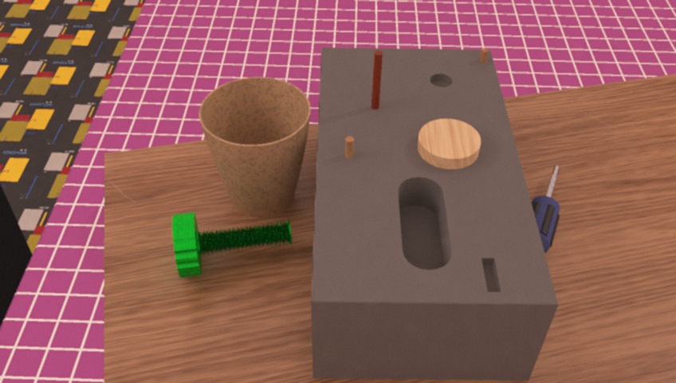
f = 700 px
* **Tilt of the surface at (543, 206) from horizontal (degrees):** 8 deg
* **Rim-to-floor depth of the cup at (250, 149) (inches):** 3 inches
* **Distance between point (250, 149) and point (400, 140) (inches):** 3 inches
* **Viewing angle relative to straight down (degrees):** 45 deg
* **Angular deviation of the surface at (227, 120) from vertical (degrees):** 9 deg
